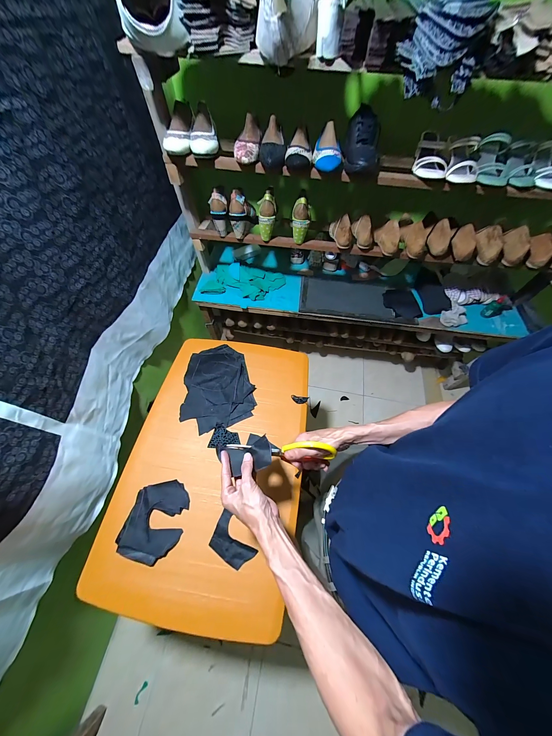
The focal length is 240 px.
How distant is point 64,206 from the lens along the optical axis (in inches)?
21.22

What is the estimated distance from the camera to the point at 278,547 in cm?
35.5

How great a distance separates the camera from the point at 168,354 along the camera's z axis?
128.8cm

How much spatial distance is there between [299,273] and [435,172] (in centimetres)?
65.4

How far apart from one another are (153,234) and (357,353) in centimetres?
145.0

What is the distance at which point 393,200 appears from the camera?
1.07 meters

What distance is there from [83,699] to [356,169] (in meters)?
1.99

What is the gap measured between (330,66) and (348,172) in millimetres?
222

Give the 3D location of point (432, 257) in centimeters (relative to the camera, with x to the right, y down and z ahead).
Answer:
(62.3, -43.9, 93.5)

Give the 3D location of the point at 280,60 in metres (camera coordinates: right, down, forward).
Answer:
(0.010, -0.712, 0.546)

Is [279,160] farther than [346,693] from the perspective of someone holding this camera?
Yes

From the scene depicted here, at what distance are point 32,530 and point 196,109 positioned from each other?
1.29 metres

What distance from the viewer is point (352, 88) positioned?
2.551 feet

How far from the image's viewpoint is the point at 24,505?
0.48 m

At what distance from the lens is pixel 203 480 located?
64.2 cm

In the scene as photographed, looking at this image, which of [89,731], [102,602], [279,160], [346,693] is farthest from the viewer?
[89,731]

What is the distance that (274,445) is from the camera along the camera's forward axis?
2.259ft

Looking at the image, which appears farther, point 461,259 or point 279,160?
point 461,259

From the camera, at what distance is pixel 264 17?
18.38 inches

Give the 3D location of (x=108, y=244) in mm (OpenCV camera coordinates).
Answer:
(-476, -349, 668)

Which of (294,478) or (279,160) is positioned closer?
(294,478)

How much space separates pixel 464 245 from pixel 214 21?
974 mm

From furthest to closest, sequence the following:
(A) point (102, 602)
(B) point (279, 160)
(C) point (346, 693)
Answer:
(B) point (279, 160) → (A) point (102, 602) → (C) point (346, 693)
